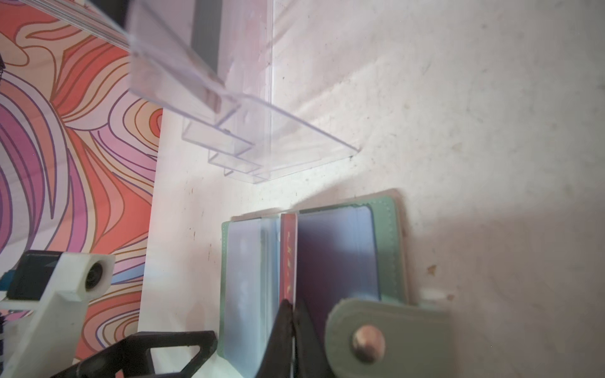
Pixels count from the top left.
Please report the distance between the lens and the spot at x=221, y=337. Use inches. 7.5 in.
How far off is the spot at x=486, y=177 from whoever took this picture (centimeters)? 7.3 cm.
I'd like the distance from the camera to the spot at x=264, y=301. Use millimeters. 148 mm.
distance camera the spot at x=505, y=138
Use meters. 0.070 m.
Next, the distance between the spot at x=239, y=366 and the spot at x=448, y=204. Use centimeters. 17.9 cm.
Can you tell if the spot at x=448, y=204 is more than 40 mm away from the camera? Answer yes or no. Yes.
